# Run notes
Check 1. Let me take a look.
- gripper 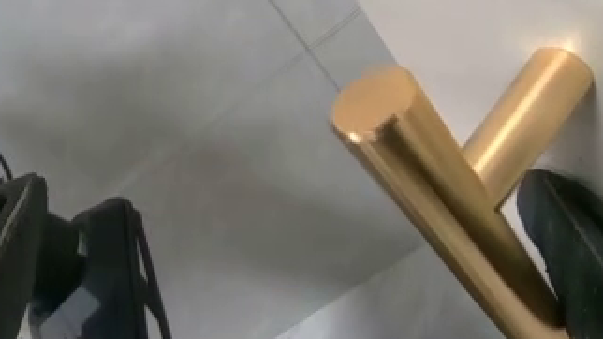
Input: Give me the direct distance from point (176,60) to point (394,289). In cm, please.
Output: Roughly 49.6 cm in a straight line.
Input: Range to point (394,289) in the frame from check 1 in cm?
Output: Depth: 94.2 cm.
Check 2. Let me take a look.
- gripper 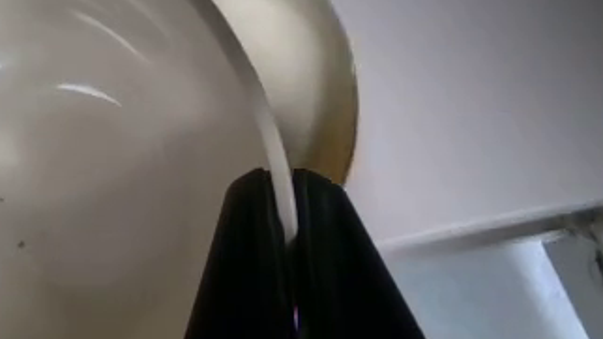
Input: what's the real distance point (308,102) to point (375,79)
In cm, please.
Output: Roughly 3.1 cm in a straight line.
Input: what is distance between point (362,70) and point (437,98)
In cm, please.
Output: My estimate is 3.4 cm.
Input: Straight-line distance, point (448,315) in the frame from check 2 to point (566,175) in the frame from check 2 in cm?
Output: The distance is about 37.8 cm.
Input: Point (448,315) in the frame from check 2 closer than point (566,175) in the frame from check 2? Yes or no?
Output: No.
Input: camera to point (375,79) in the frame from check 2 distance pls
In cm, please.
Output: Around 27.4 cm.
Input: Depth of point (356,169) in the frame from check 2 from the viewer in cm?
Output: Approximately 27.2 cm.
